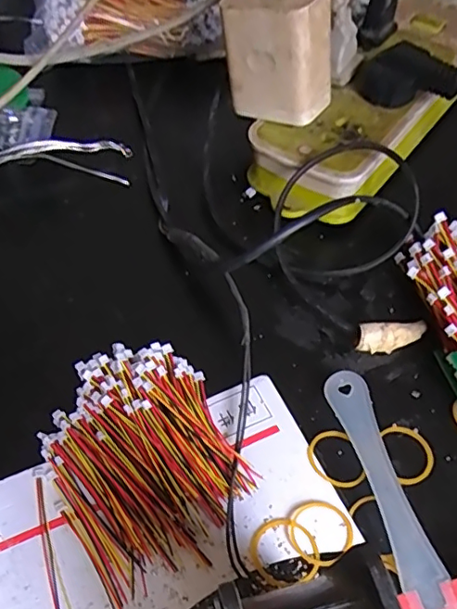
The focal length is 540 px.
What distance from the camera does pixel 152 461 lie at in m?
0.248

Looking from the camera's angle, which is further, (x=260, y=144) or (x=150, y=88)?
(x=150, y=88)

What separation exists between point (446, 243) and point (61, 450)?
22.8 cm

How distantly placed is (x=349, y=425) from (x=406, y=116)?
0.625 ft

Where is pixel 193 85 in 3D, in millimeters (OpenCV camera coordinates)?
(-25, -133, 408)

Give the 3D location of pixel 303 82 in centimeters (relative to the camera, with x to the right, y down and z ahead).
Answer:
(3.9, -11.0, 33.9)

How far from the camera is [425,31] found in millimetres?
421

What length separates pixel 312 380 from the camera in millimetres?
292

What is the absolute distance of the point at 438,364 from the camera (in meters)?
0.304

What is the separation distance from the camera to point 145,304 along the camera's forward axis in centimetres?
40.8

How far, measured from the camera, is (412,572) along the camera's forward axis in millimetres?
225

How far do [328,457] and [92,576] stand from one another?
0.128m

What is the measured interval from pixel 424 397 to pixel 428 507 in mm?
62

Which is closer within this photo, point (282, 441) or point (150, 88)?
point (282, 441)

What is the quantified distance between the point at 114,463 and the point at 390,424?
14.2 cm

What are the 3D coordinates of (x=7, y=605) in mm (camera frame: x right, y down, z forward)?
(-97, 131, 208)

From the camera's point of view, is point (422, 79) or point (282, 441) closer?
point (282, 441)

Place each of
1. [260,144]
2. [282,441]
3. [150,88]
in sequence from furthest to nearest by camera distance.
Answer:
1. [150,88]
2. [260,144]
3. [282,441]

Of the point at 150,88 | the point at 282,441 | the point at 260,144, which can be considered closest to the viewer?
the point at 282,441

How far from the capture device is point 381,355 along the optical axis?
0.304m

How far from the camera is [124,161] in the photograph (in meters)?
0.390

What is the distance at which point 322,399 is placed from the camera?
28.3 centimetres

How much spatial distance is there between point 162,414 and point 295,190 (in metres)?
0.156
